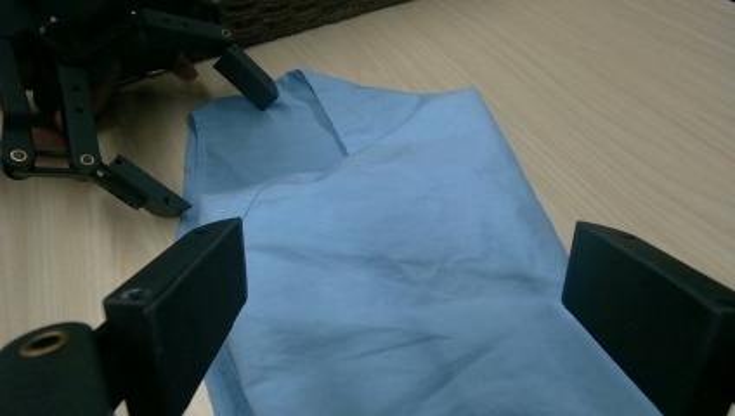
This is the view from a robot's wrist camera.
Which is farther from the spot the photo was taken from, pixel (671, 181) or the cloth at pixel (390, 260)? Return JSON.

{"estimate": "pixel (671, 181)"}

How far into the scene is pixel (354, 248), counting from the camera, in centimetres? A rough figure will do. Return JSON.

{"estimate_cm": 16}

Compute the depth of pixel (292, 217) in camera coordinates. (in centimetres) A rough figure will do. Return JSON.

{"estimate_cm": 16}

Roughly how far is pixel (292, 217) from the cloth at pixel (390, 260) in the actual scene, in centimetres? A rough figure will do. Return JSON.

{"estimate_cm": 5}

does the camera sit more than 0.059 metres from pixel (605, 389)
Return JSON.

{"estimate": true}

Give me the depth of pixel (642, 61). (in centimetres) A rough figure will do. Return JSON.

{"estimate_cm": 29}

